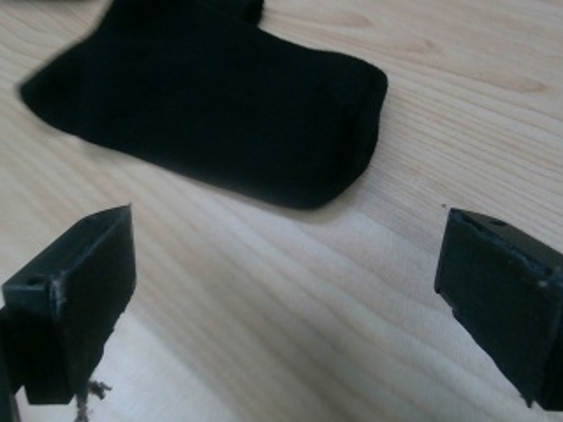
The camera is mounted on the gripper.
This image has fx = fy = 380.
the spot at pixel (453, 343) camera depth (inches) = 5.3
greater camera distance (the spot at pixel (23, 88), the spot at pixel (521, 375)) = spot at pixel (23, 88)
point-to-point distance the spot at pixel (453, 343)–the spot at pixel (23, 88) (inches) = 8.7
the spot at pixel (440, 301) distance from lens (inches) = 5.5
